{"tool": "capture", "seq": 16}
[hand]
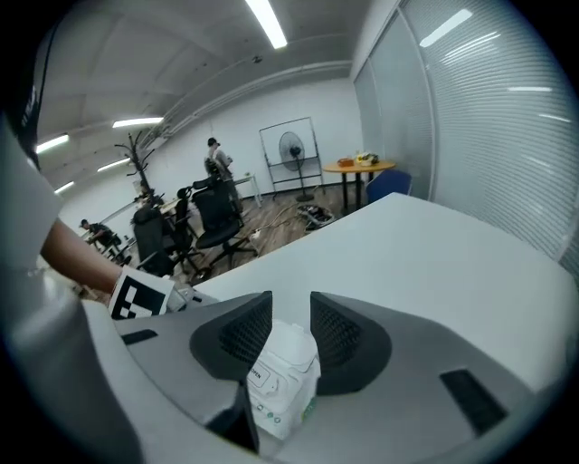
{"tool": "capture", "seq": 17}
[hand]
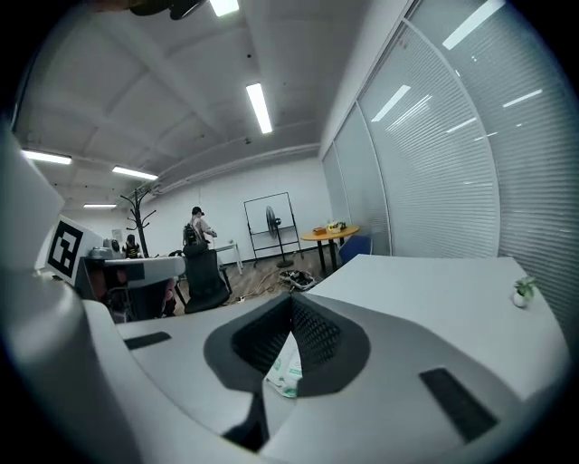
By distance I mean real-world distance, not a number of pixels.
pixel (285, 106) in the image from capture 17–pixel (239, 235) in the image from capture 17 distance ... 12.3 feet
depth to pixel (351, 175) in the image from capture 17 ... 6.9 feet
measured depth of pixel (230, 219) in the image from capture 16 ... 6.1 feet
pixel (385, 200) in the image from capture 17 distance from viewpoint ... 4.6 feet
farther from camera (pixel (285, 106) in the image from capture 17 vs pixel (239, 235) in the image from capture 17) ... Pixel (239, 235) in the image from capture 17
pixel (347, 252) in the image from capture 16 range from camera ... 1.2 feet
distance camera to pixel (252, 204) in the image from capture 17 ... 12.5 feet
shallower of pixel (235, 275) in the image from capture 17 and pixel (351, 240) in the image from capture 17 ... Pixel (351, 240) in the image from capture 17
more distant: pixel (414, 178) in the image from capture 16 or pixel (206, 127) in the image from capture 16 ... Pixel (206, 127) in the image from capture 16
